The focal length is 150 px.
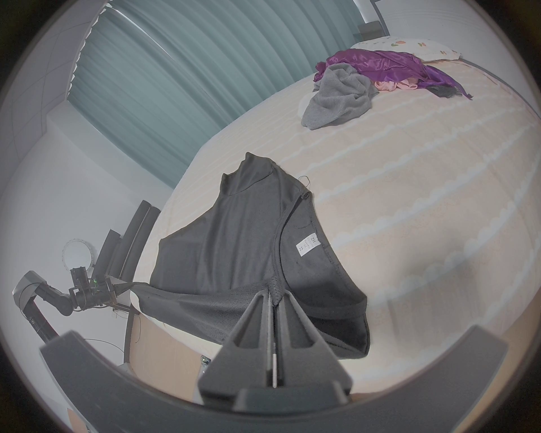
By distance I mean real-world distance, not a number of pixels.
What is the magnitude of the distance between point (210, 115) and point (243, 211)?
161.9 cm

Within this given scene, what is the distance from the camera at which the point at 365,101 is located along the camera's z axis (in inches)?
9.78

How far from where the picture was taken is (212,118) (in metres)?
1.367

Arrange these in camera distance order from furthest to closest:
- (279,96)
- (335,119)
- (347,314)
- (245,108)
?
(245,108)
(279,96)
(335,119)
(347,314)

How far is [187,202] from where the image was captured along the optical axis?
57.6 centimetres

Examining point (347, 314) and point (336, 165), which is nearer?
point (347, 314)

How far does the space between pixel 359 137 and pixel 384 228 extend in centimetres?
19.3

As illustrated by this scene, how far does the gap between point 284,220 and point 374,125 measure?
0.892 ft

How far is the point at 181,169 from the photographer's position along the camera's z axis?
2.020 m

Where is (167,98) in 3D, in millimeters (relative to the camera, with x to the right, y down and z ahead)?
(-1137, -1307, 1128)

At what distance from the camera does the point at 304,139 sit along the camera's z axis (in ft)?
1.105

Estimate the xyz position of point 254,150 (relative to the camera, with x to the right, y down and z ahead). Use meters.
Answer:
(-0.054, -0.221, 0.466)

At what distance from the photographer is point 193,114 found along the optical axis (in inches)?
52.02

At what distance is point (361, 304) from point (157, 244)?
0.752 metres

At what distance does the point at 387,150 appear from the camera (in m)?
0.190

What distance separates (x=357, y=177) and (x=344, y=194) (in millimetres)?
37

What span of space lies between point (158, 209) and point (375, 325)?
273.7 cm

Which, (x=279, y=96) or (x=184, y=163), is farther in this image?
(x=184, y=163)

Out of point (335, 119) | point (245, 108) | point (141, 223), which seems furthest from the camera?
point (141, 223)

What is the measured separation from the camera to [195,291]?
0.850 feet

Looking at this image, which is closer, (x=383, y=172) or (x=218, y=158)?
(x=383, y=172)

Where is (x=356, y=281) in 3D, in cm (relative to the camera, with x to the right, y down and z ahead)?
(9.4, 7.1, 13.8)

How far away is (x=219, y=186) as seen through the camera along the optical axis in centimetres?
46.6
